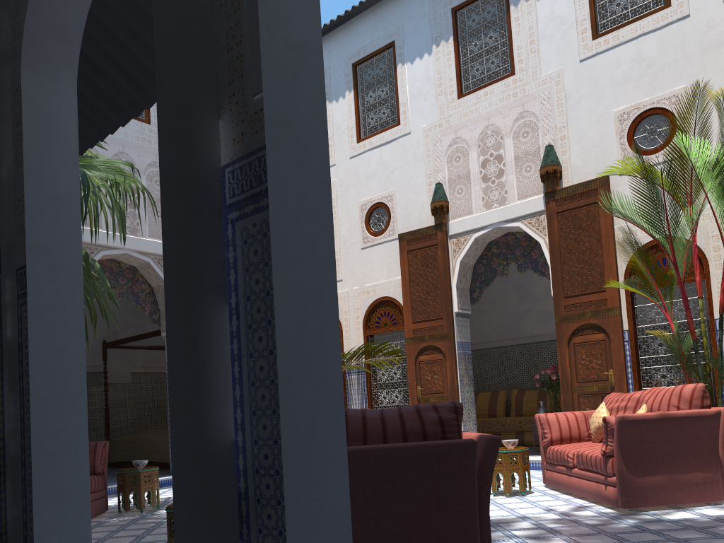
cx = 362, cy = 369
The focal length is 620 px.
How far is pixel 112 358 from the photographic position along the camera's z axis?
28.3 ft

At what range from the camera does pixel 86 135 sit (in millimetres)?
3200

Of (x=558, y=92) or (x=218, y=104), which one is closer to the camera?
(x=218, y=104)

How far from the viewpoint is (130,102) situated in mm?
2899

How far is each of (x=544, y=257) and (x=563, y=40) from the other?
1942mm

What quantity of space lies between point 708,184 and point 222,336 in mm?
3866

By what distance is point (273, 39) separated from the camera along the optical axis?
1.03 m

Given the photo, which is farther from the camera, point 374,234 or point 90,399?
point 90,399

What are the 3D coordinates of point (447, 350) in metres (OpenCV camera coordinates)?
(0.87, -0.19, 6.32)

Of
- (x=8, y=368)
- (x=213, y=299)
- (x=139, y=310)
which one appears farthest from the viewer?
(x=139, y=310)

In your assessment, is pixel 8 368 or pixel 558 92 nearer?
pixel 8 368

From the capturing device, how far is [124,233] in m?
4.69

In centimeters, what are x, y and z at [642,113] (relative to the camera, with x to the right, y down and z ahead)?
(234, -214, 517)

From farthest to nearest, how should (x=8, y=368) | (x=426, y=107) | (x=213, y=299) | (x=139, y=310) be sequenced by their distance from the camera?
(x=139, y=310)
(x=426, y=107)
(x=8, y=368)
(x=213, y=299)

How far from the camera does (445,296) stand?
250 inches

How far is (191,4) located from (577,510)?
10.6 ft

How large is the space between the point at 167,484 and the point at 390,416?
4759 mm

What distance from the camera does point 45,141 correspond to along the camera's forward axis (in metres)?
1.68

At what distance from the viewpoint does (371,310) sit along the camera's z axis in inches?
280

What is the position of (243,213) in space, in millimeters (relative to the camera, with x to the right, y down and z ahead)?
(-241, -318, 1262)

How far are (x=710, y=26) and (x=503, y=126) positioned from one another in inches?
71.7

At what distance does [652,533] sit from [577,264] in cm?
310

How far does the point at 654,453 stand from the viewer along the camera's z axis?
137 inches
